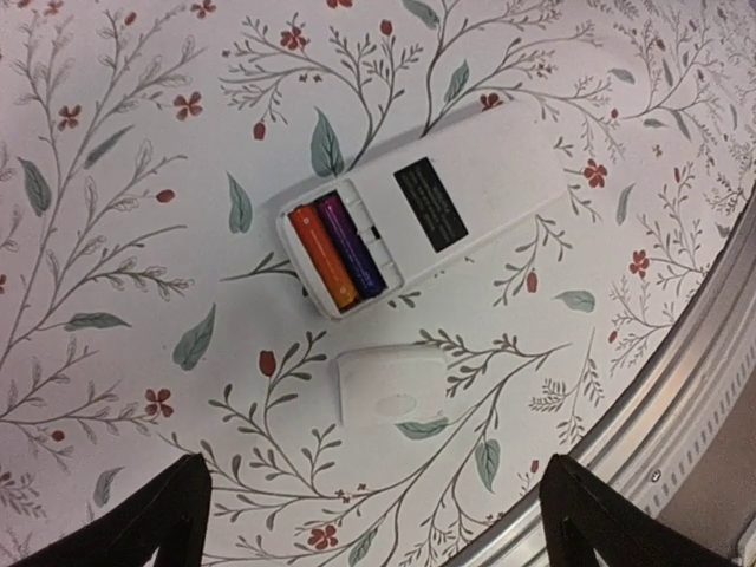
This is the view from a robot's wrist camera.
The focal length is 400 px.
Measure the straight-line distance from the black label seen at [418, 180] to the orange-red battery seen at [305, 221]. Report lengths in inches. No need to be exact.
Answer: 2 inches
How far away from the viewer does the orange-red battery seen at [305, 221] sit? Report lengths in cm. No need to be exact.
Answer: 16 centimeters
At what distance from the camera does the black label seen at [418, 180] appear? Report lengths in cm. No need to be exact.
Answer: 16 centimeters
